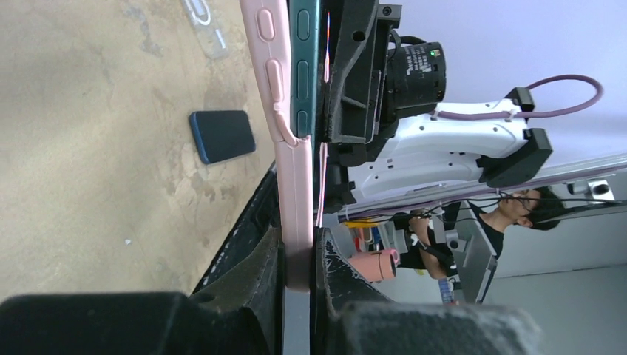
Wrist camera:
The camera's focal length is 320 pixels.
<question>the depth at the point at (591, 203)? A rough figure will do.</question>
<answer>74 cm.</answer>
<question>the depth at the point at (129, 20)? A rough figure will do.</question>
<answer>35 cm.</answer>
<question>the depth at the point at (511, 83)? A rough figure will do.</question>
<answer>67 cm.</answer>
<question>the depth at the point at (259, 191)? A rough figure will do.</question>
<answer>54 cm.</answer>
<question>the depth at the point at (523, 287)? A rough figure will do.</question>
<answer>319 cm.</answer>
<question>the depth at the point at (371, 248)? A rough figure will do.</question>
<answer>119 cm.</answer>
